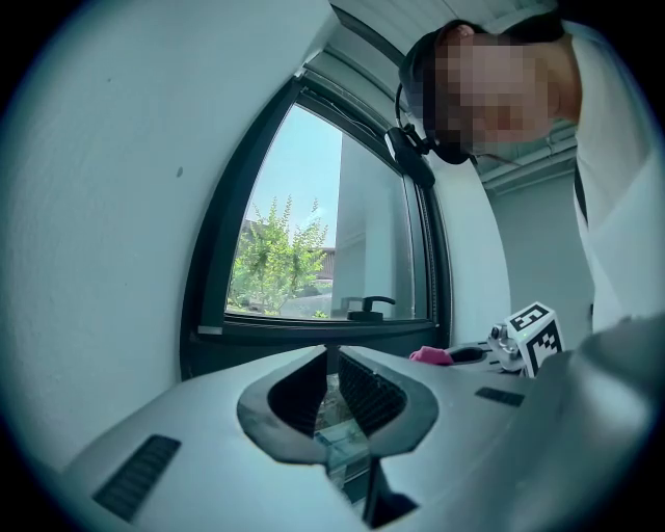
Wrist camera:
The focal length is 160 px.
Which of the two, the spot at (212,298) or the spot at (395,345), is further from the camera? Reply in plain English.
The spot at (395,345), by depth.
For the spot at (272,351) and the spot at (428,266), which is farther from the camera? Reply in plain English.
The spot at (428,266) is the more distant one.
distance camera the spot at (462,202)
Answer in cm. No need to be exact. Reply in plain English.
53 cm.
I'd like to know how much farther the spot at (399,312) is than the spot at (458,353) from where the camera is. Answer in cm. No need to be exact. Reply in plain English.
The spot at (399,312) sits 46 cm further back.
